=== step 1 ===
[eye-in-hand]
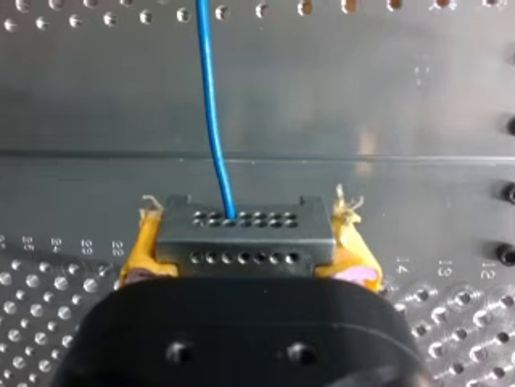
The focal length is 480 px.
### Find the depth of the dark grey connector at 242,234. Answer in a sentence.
The distance between the lens and the dark grey connector at 242,234 is 0.118 meters.

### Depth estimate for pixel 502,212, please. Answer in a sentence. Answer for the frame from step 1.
Pixel 502,212 sits 0.235 meters from the camera.

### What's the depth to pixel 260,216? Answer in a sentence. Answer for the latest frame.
From where the picture was taken, pixel 260,216 is about 0.127 meters away.

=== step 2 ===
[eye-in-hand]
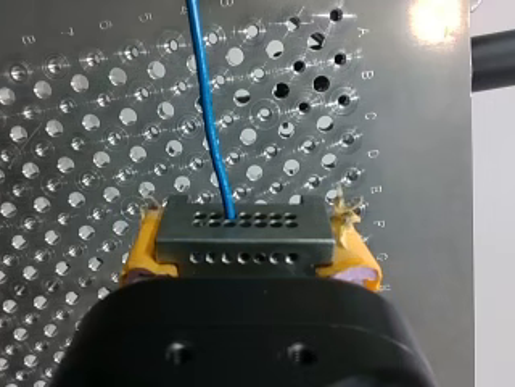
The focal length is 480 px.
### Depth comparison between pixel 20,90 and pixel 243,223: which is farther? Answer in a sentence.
Ranking pixel 20,90 and pixel 243,223 by depth, the farther comes out as pixel 20,90.

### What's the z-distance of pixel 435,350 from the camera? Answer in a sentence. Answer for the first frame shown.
The photo places pixel 435,350 at a depth of 0.259 meters.

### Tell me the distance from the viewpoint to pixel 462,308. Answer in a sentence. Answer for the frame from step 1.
The camera is separated from pixel 462,308 by 0.251 meters.

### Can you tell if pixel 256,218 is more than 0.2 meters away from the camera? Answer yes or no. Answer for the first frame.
No

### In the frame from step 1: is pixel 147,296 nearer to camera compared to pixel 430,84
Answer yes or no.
Yes

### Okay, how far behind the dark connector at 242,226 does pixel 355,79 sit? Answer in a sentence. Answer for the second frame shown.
Taking the dark connector at 242,226 as the reference, pixel 355,79 is farther away by 0.122 meters.

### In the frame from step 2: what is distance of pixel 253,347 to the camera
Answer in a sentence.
Looking through the camera, pixel 253,347 is about 0.074 meters away.

